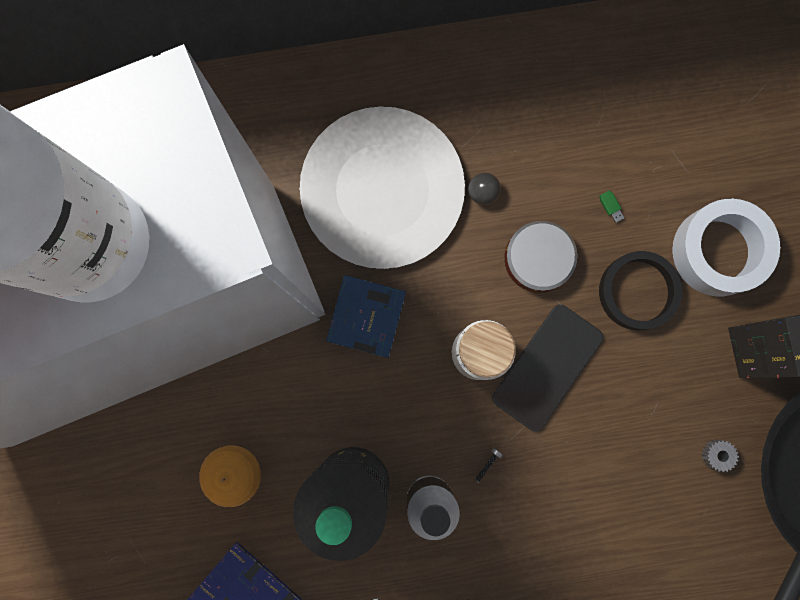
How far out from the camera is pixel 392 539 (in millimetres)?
1018

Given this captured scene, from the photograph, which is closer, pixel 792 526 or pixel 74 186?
pixel 74 186

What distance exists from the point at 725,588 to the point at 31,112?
908mm

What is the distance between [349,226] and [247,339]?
20.4cm

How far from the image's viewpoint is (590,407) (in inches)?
40.69

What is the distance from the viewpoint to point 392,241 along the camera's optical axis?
1046 mm

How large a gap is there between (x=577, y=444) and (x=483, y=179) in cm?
34.2

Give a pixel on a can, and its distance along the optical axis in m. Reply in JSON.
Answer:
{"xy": [540, 256], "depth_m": 1.017}

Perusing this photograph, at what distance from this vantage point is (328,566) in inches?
39.94

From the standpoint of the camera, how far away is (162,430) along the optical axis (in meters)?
1.030

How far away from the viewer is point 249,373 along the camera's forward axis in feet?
3.403

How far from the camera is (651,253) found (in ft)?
3.373

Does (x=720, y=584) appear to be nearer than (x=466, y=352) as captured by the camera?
No

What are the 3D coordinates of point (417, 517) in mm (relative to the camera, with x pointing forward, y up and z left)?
(884, -228, -18)

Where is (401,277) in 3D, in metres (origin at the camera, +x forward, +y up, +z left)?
(1.049, 0.028, -0.002)

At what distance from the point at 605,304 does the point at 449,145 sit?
0.896 ft

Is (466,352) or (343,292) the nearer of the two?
(466,352)

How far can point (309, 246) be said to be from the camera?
3.454 feet
